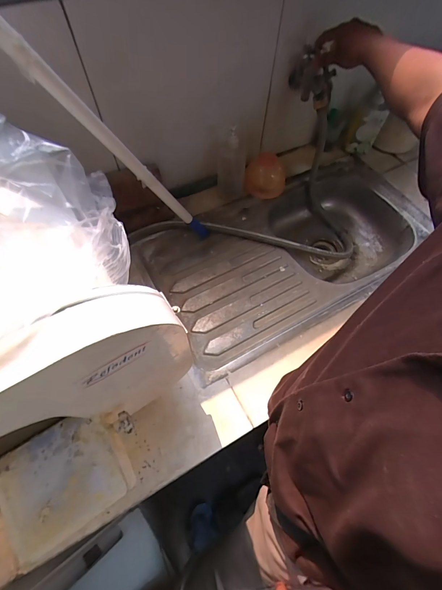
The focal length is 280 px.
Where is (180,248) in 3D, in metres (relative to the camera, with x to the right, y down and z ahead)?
(-0.101, -0.116, 0.700)

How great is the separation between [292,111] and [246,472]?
1298 mm

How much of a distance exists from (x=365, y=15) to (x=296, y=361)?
0.77 metres

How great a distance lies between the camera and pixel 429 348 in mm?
240

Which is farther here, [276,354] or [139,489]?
[276,354]

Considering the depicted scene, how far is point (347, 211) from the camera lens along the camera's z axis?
0.89m

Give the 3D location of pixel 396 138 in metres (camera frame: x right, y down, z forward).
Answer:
(0.527, -0.470, 0.841)

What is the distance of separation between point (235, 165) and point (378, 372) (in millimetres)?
599

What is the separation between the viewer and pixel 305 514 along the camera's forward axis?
37.1 cm

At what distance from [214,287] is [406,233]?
55.3 cm

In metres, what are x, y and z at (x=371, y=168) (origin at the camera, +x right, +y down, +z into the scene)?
(0.457, -0.385, 0.852)

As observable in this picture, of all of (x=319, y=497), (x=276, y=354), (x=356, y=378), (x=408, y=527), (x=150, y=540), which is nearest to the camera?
(x=408, y=527)

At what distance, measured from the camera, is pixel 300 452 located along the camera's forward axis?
1.196ft

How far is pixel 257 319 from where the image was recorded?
0.61m

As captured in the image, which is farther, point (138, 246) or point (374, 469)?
point (138, 246)

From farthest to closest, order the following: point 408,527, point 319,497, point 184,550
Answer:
1. point 184,550
2. point 319,497
3. point 408,527

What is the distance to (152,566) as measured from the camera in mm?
959

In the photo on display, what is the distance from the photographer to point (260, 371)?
0.56 meters

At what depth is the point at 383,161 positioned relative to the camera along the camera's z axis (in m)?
0.87

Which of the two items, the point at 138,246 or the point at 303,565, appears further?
the point at 138,246

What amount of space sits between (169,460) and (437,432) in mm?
416

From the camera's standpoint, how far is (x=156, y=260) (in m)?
0.68

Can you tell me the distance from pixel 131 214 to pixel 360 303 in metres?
0.58
